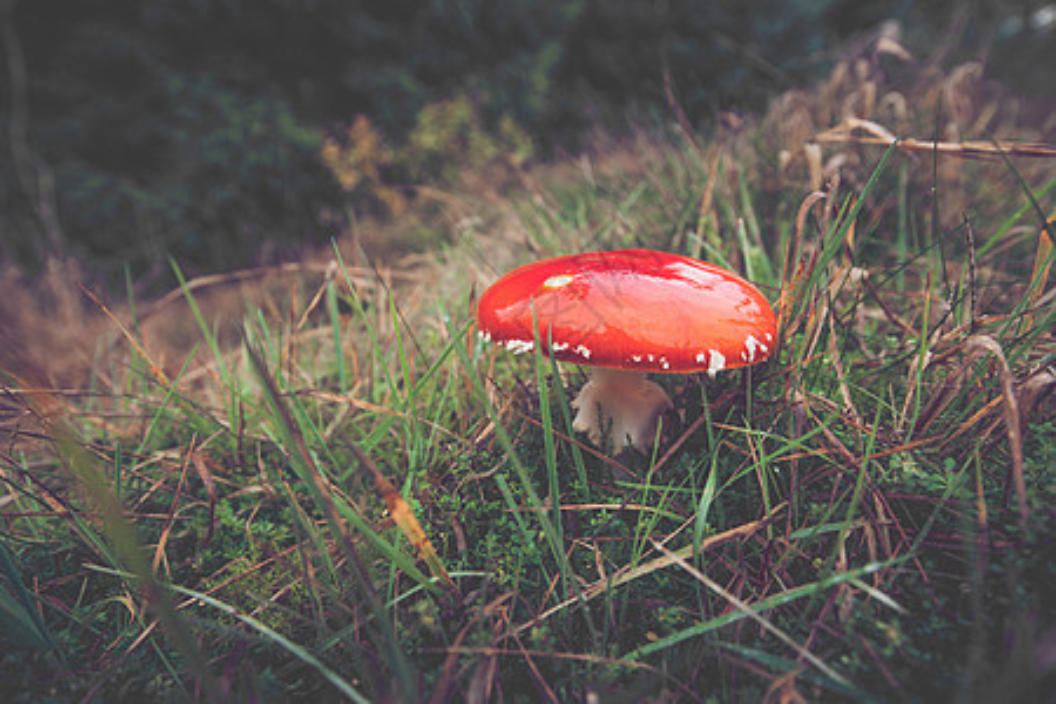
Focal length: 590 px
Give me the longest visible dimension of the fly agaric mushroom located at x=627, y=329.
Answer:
about 113 mm
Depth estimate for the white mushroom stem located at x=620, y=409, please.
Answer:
about 278 mm
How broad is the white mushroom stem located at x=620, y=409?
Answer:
about 37 mm
